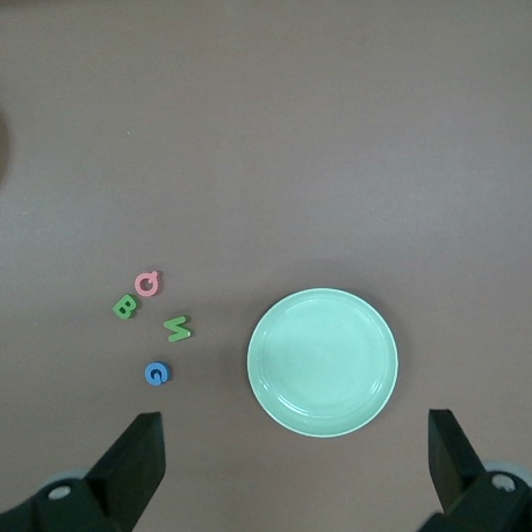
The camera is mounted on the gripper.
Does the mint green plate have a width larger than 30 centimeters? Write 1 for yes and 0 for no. 0
